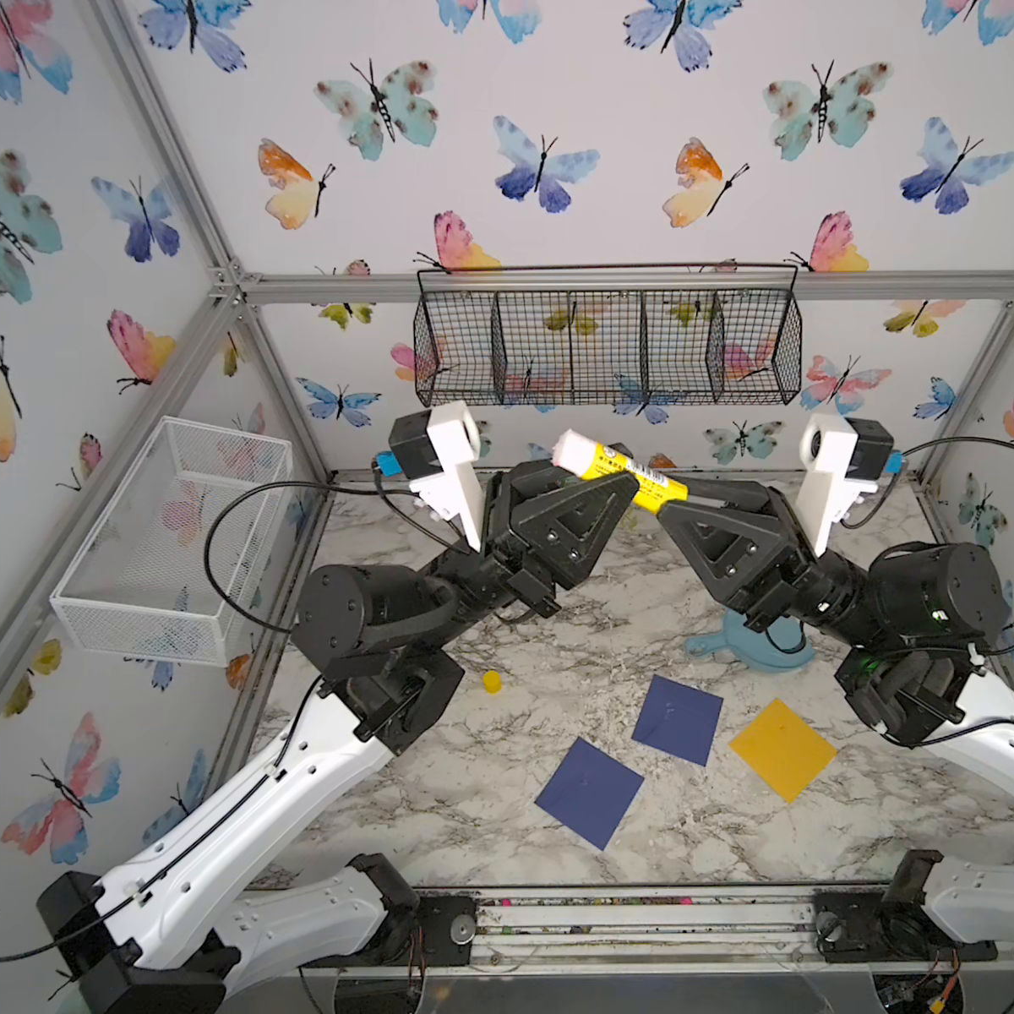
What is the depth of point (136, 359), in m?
0.802
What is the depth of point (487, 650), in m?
0.997
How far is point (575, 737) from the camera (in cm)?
90.8
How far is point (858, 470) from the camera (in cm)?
39.8
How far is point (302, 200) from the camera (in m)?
0.878
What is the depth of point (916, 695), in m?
0.459
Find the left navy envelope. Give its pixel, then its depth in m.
(590, 790), 0.868 m
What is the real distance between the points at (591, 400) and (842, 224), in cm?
43.7
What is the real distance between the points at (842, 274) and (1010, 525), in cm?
49.2
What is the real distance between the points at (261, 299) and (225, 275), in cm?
5.5
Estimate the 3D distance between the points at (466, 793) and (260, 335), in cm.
77.1
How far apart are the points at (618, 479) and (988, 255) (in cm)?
87.5
